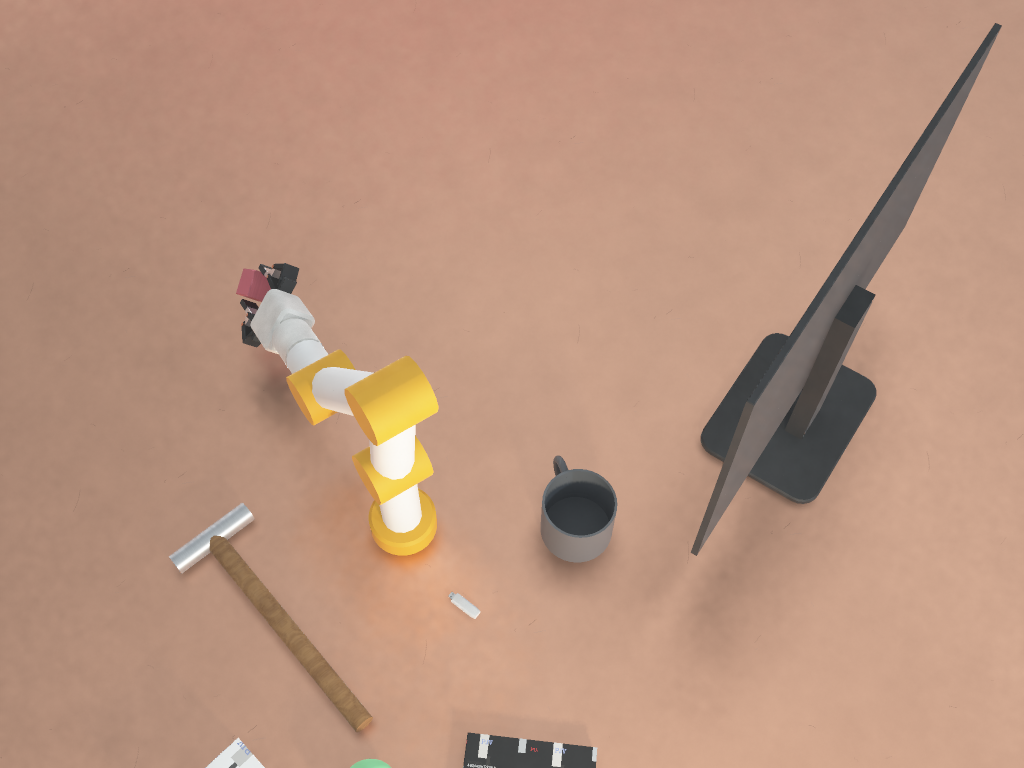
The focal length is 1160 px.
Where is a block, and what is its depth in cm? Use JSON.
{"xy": [253, 285], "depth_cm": 152.1}
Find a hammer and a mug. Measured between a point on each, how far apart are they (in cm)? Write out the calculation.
Hammer: pixel (270, 609), depth ≈ 138.8 cm
Mug: pixel (577, 513), depth ≈ 147.7 cm
Offset in the image plane ≈ 38.9 cm
Depth offset = 147.7 - 138.8 = 8.9 cm
Distance = sqrt(offset in the image plane^2 + depth offset^2) = sqrt(38.9^2 + 8.9^2) = 39.9 cm
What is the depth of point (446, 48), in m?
1.898
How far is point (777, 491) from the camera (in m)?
1.492
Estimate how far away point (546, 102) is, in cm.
183.9
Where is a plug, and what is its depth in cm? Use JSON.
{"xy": [464, 605], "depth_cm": 141.0}
